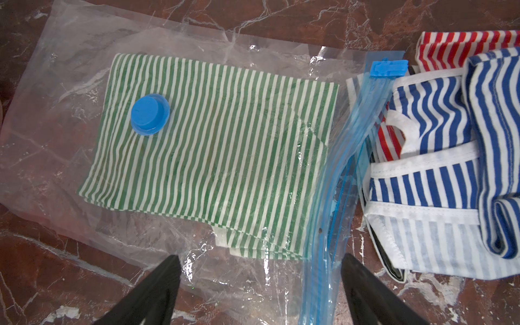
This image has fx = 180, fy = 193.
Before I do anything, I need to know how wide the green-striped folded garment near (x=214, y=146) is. 18.9 cm
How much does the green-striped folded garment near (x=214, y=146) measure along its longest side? 29.2 cm
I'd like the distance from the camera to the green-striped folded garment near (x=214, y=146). 22.9 cm
